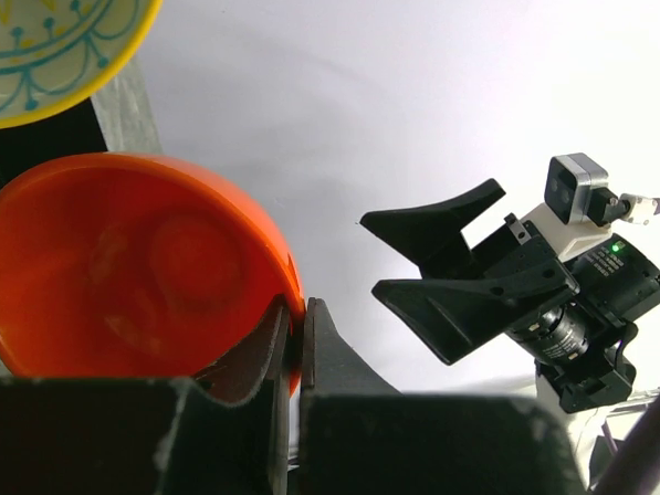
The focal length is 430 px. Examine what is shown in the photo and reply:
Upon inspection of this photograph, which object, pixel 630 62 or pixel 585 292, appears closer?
pixel 585 292

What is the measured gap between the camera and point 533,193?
685 mm

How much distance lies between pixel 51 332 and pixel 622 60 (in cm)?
73.0

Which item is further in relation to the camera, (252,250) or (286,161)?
(286,161)

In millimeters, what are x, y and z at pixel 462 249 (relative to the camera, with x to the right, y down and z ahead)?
(114, 2, 375)

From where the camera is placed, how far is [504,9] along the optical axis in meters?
0.556

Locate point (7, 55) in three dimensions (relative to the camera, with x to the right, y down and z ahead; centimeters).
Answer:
(-8.8, -5.2, 11.6)

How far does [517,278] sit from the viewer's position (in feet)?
0.939

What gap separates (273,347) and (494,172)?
635 millimetres

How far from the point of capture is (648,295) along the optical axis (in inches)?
13.83

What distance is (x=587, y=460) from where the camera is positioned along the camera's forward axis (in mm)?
483

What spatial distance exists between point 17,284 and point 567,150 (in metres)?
0.710

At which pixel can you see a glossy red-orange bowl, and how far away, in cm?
(124, 274), 17.2 cm

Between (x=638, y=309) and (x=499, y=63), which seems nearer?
(x=638, y=309)

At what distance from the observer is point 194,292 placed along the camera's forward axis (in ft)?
0.590

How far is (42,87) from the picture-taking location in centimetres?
11.2

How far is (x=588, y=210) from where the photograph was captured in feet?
1.014

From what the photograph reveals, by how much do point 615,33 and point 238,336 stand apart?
0.663 meters
